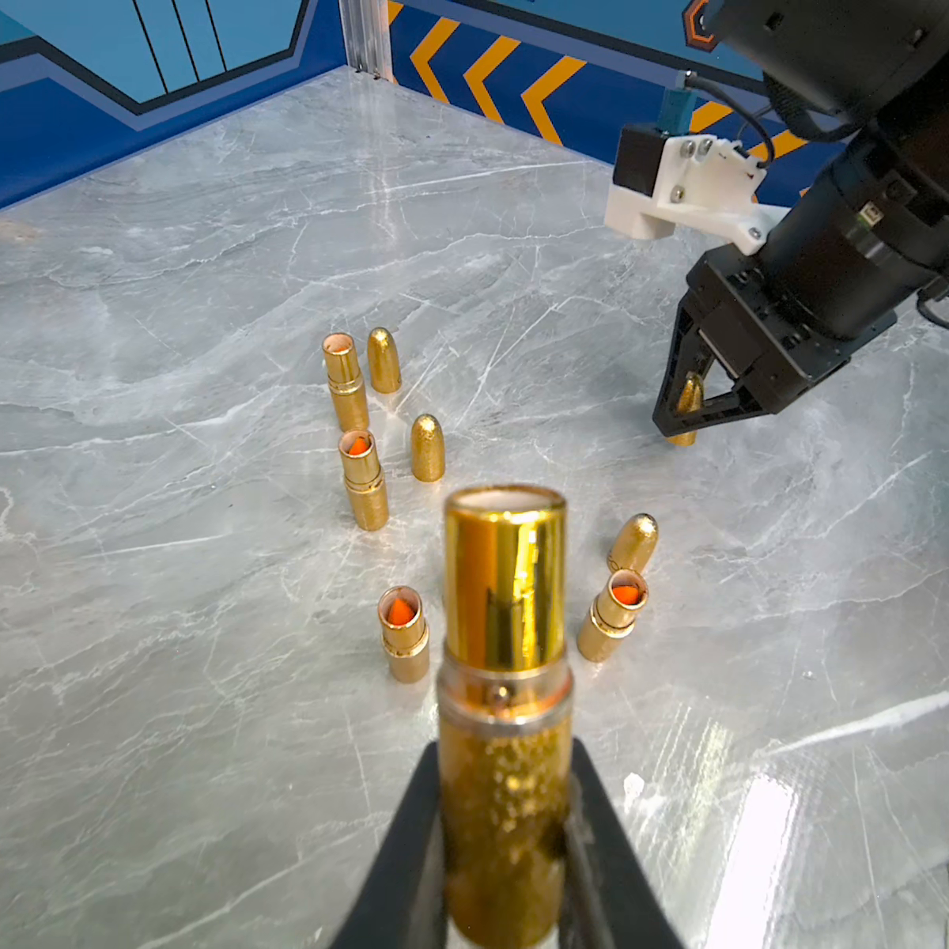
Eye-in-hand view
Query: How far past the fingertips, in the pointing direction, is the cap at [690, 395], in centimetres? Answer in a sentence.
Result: Along the tool axis, the cap at [690, 395] sits beyond the tool tip by 21.4cm.
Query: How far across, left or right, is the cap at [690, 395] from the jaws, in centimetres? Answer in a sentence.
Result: Taken left-right from the claw, the cap at [690, 395] is located 10.1cm right.
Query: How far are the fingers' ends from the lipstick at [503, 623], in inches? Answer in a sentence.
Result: The distance from the fingertips to the lipstick at [503, 623] is 1.7in.
